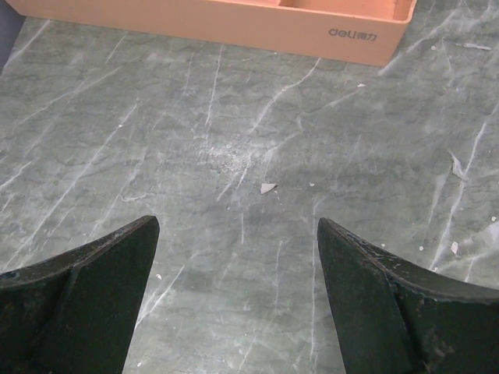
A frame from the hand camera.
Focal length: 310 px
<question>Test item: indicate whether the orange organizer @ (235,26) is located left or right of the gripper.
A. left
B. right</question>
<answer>A.</answer>
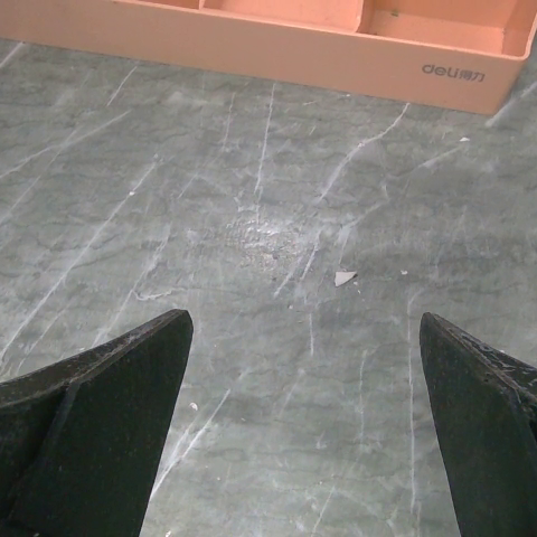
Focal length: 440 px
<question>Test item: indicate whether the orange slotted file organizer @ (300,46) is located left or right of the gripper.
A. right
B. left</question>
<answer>B.</answer>
